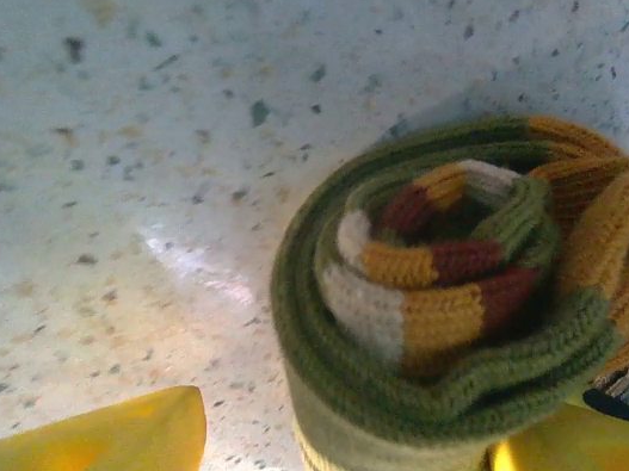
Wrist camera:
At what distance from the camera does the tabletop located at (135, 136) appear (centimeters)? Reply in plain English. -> The distance between the lens and the tabletop located at (135, 136) is 7.5 cm.
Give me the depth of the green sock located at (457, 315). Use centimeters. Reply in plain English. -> The camera sees the green sock located at (457, 315) at a depth of 6.3 cm.
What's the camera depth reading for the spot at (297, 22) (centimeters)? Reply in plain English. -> The spot at (297, 22) sits 7.3 cm from the camera.
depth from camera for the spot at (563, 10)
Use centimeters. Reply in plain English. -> The spot at (563, 10) sits 8.6 cm from the camera.
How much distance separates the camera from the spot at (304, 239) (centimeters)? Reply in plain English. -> The picture puts the spot at (304, 239) at a depth of 8.6 cm.
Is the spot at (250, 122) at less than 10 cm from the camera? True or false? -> True
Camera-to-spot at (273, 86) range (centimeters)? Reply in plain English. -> Along the camera's viewing axis, the spot at (273, 86) is 7.7 cm out.
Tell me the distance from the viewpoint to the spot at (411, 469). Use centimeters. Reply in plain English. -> The estimated depth of the spot at (411, 469) from the camera is 7.1 cm.
